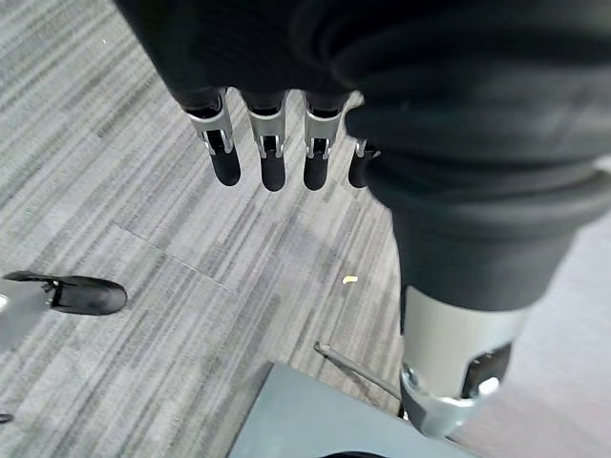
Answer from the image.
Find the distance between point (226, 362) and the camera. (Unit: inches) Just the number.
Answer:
26
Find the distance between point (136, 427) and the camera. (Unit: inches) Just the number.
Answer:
22
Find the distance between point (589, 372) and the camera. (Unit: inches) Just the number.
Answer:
27
